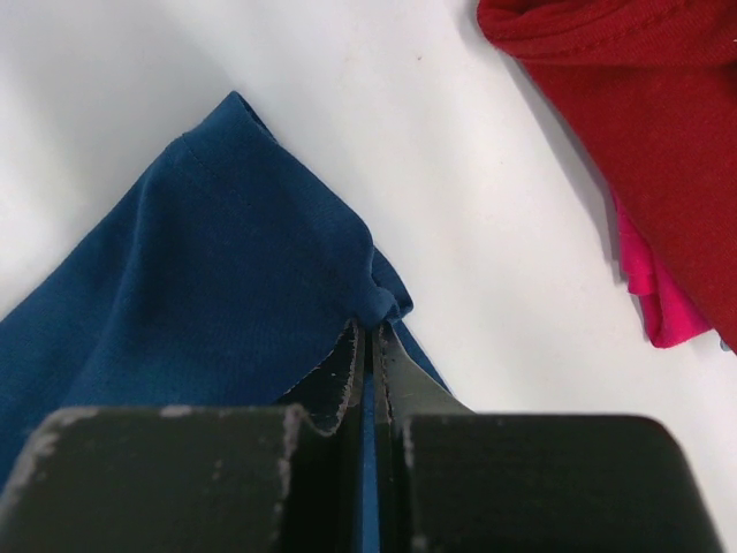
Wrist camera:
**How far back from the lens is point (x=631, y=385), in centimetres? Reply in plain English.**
The distance from the camera to point (x=631, y=385) is 17.6 cm.

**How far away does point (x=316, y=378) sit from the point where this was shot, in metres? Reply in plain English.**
From where the picture was taken, point (x=316, y=378) is about 0.095 m away.

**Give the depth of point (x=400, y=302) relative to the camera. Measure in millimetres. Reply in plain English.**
The z-distance from the camera to point (x=400, y=302) is 154 mm.

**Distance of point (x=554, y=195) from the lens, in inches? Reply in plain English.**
The z-distance from the camera to point (x=554, y=195) is 6.0 in.

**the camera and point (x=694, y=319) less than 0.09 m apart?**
No.

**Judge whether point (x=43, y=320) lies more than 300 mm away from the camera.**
No.

